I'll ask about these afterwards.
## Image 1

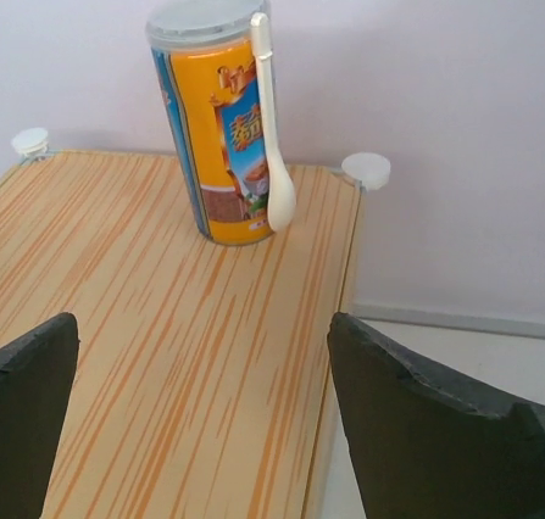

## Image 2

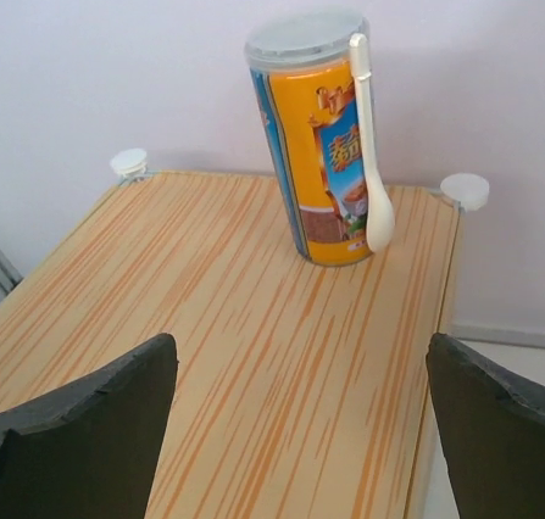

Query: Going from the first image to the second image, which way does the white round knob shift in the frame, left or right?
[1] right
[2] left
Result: [1] right
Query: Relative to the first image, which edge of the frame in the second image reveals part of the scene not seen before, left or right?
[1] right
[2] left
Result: [2] left
